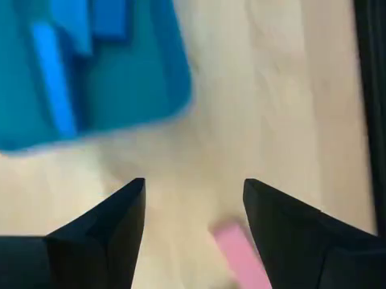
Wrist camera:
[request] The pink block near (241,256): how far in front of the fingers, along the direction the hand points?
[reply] 8.4 cm or so.
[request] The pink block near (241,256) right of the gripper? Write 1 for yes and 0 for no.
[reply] 1
